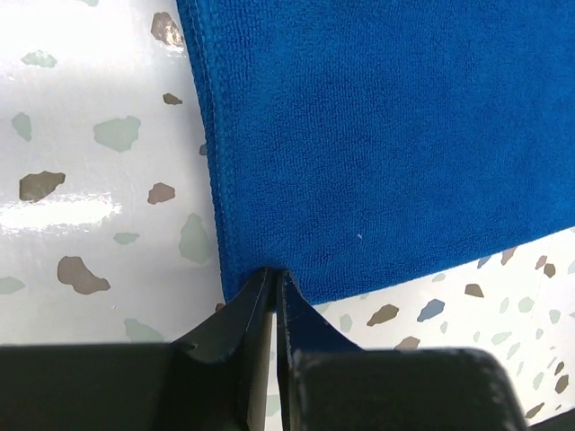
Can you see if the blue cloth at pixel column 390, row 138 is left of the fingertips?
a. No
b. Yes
a.
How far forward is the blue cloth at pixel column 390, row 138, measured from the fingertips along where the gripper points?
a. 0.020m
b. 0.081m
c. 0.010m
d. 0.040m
d.
